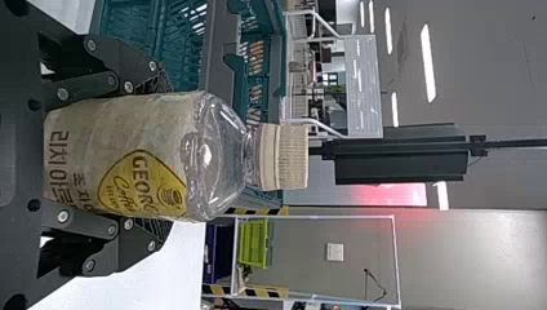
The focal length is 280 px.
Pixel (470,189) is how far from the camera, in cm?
I'd estimate 302.7cm.
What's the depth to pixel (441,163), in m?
Looks like 1.530m.
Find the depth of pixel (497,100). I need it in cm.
It's 267.2cm away.
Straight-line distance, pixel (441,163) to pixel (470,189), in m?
Somewhere around 1.946m.
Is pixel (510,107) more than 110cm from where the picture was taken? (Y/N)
Y
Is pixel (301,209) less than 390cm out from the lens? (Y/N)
Y
